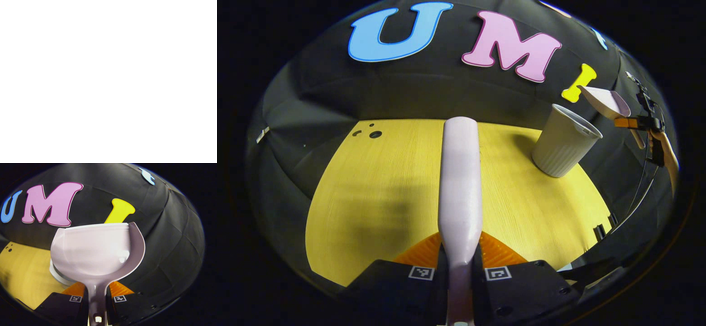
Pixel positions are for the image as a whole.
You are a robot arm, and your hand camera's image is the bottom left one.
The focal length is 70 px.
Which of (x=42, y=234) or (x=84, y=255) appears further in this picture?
(x=42, y=234)

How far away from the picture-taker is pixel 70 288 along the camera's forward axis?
0.081 metres

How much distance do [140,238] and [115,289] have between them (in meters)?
0.117

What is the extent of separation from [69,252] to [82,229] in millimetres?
71

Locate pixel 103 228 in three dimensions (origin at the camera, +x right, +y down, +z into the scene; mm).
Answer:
(-10, -41, 167)

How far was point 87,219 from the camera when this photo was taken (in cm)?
32.4

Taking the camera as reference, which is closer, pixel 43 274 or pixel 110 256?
pixel 110 256

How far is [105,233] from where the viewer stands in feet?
0.543

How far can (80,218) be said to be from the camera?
31.2 centimetres

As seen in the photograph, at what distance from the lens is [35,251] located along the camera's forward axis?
0.330 meters

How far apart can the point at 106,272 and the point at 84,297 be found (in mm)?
77

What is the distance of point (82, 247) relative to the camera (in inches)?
6.08

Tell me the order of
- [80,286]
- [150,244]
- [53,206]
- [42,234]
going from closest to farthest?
[80,286], [53,206], [42,234], [150,244]

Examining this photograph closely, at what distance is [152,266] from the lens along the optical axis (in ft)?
1.916

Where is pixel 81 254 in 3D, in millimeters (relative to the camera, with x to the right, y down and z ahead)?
(-58, 25, 149)

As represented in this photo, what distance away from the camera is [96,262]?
14.5cm

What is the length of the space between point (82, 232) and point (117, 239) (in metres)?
0.085
